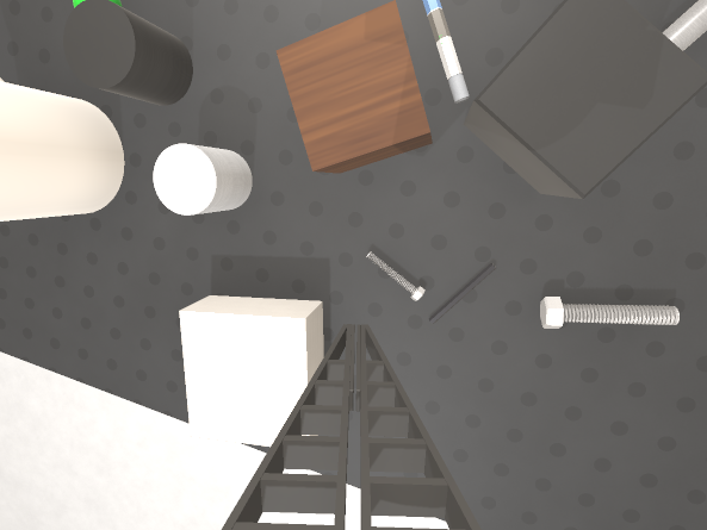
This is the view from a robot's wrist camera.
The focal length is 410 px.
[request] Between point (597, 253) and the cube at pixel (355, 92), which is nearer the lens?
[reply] the cube at pixel (355, 92)
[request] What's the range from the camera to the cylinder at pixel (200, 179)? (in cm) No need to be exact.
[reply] 21 centimetres
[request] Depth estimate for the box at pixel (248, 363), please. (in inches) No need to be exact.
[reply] 9 inches
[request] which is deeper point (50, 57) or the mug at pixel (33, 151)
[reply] point (50, 57)
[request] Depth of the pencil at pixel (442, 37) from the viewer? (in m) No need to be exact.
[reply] 0.21 metres
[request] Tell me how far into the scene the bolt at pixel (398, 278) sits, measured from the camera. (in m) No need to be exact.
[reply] 0.24 metres
